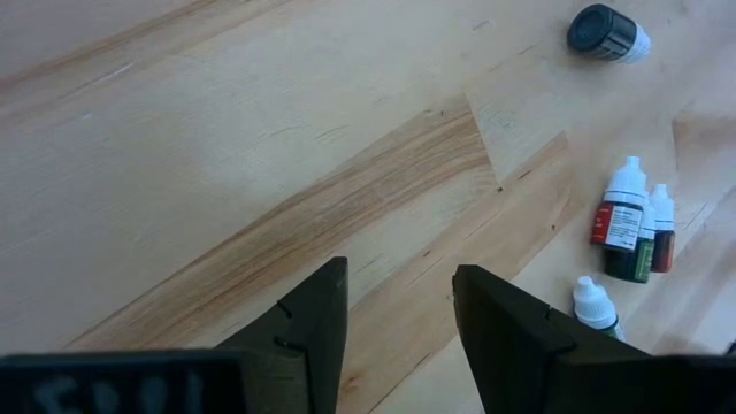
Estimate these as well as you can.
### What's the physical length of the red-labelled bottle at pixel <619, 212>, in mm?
48 mm.

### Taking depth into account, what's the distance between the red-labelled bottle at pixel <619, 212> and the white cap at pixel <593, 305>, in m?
0.047 m.

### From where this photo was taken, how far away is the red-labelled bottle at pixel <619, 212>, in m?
0.180 m.

